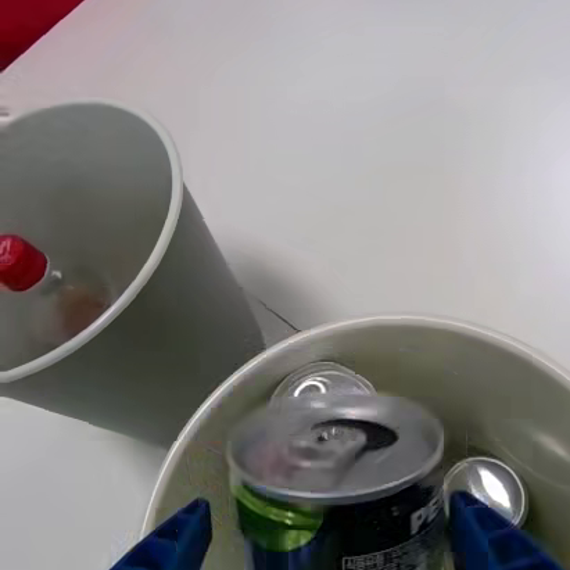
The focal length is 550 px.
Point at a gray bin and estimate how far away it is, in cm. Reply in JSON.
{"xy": [139, 326], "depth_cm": 30.8}
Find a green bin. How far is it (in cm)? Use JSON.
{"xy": [556, 380], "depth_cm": 22.6}
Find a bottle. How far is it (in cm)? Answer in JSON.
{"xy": [21, 262], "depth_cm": 34.5}
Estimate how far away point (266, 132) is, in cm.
63.2
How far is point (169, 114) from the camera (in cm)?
68.3
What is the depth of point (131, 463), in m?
0.498
